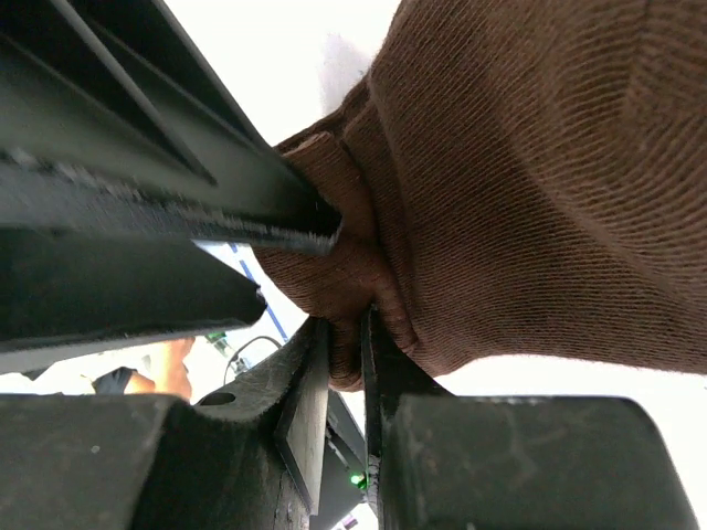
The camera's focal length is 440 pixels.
From this vantage point, how far off is the point at (626, 225)? Answer in centimeters. Roughly is fine.
about 7 cm
Estimate the distance between the camera and the point at (686, 346). Answer in centimeters. Roughly is fine.
about 7 cm
The point at (686, 346) and the dark brown sock at (530, 187): distance? Answer in centimeters. Roughly is fine.
about 4 cm
Pick the farther one: the point at (104, 256) or the dark brown sock at (530, 187).
the point at (104, 256)
Is the point at (44, 200) or is the point at (375, 294) the farther one from the camera?
the point at (375, 294)
